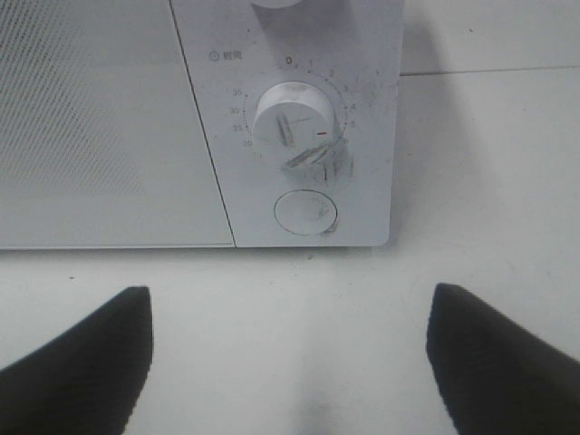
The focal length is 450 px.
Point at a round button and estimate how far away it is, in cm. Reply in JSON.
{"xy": [304, 212], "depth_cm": 25.6}
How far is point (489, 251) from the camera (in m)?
0.279
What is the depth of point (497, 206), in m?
0.308
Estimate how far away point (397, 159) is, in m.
0.360
